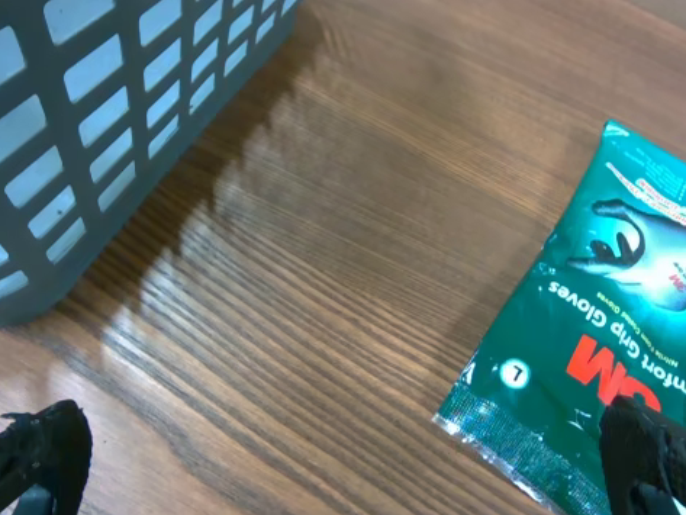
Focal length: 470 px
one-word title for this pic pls Tabletop
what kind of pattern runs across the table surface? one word Woodgrain
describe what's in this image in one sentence A green packet of Comfort Grip Gloves lies on a brown wooden surface near a gray slotted plastic basket, with black gripper tips at the bottom corners.
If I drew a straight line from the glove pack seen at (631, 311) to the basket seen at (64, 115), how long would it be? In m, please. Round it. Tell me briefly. About 0.30 metres, straight-line.
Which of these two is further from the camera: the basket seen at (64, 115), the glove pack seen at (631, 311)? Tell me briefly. The farther one is the glove pack.
